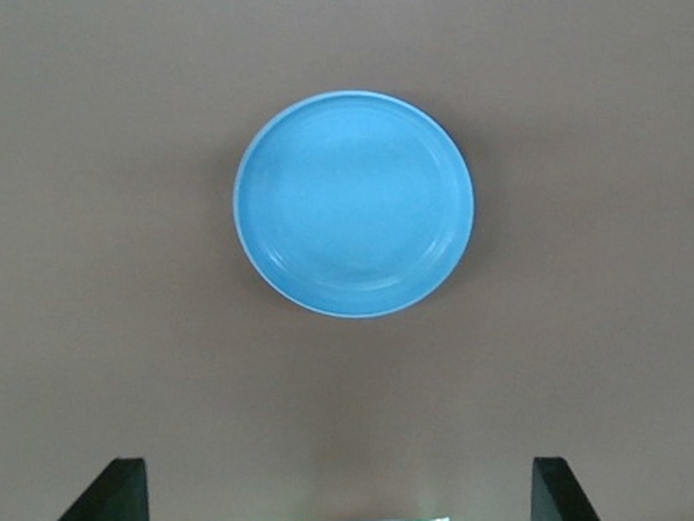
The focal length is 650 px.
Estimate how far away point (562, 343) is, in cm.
61.6
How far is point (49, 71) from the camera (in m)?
0.520
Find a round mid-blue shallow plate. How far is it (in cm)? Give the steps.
Position in the image: (353, 202)
Edges: (234, 204), (473, 204)
Span in the image = 473 - 234 = 239 px
Actual span: about 19.7 cm
Distance from the camera = focal length * actual span / span in the image = 650 * 19.7 / 239 = 53.6 cm
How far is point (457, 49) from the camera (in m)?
0.523
